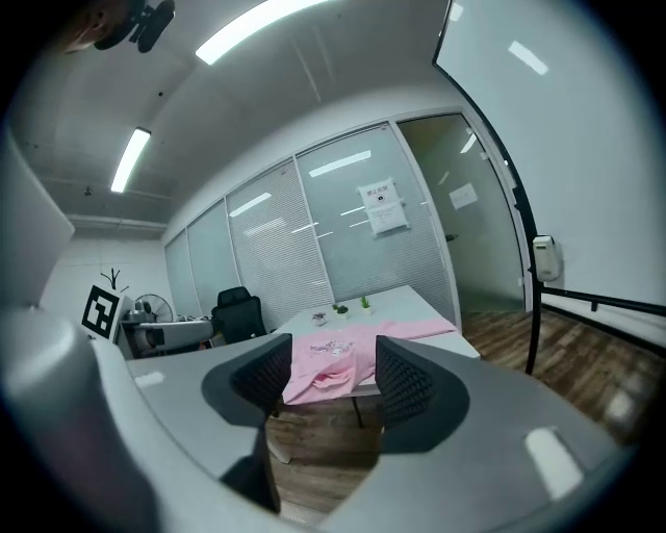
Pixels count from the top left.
Query: Of the surface at column 312, row 352 and the surface at column 472, row 205, which lies nearer to the camera? Tell me briefly.
Result: The surface at column 312, row 352 is nearer the lens.
Query: whether the surface at column 400, row 193 is farther from the viewer than the surface at column 409, row 315
Result: Yes.
Query: Is it the surface at column 282, row 319 or the surface at column 356, row 176 that's closer to the camera? Tell me briefly.
Result: Closer: the surface at column 356, row 176
